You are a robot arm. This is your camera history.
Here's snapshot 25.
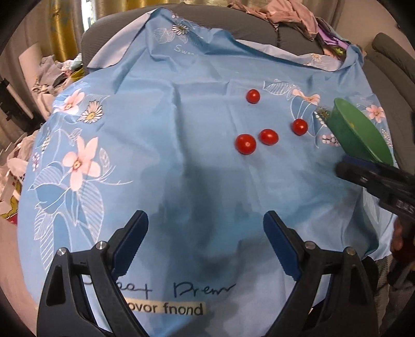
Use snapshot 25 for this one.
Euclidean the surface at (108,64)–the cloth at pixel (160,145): 457 millimetres
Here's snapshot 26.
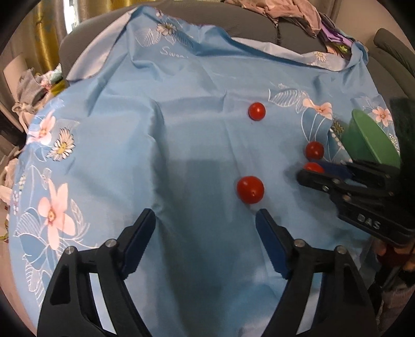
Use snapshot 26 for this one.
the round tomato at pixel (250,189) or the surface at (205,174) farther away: The surface at (205,174)
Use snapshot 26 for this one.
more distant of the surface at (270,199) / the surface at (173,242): The surface at (270,199)
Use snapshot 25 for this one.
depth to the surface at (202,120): 247 millimetres
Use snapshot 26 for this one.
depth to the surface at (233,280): 121 millimetres
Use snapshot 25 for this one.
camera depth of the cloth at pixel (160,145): 196 millimetres
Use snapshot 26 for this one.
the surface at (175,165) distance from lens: 180 millimetres
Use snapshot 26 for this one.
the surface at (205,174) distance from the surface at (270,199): 80 millimetres
